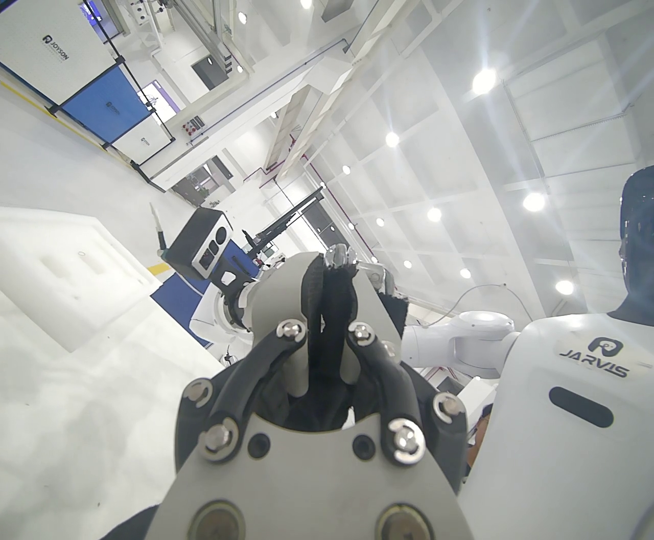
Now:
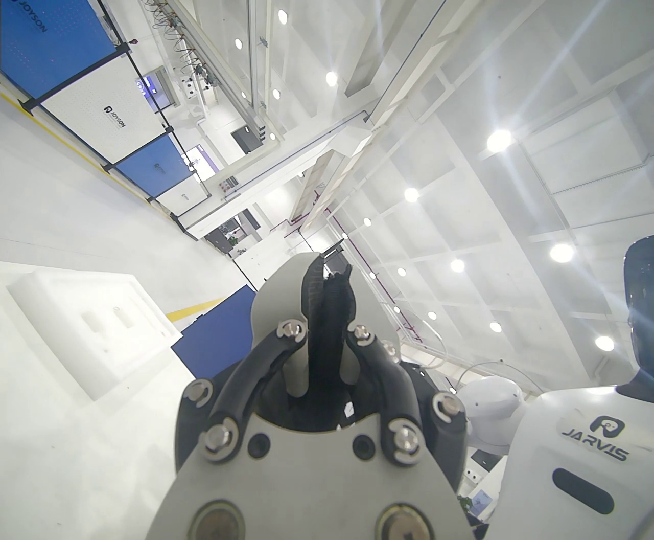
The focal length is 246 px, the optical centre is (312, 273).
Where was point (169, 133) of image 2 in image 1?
[120, 64]
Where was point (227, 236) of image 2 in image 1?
[197, 187]
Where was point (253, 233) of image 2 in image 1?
[225, 183]
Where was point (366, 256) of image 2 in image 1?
[344, 207]
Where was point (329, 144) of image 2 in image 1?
[305, 78]
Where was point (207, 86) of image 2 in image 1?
[161, 7]
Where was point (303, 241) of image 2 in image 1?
[279, 191]
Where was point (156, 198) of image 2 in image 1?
[112, 144]
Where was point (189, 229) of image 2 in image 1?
[154, 179]
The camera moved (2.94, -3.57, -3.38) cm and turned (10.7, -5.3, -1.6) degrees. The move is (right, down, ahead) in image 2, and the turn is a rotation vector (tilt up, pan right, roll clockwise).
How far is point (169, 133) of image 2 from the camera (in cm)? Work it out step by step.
In image 1: (120, 64)
Lens distortion: too large to triangulate
Depth: about 361.3 cm
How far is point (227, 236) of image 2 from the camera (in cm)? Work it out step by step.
In image 1: (197, 187)
Lens distortion: small
Without the rotation = (197, 187) rotated by (-10.7, 5.3, 1.6) degrees = (230, 236)
Parallax in x = 230 - 227 = 3 px, too small to triangulate
Depth: about 654.2 cm
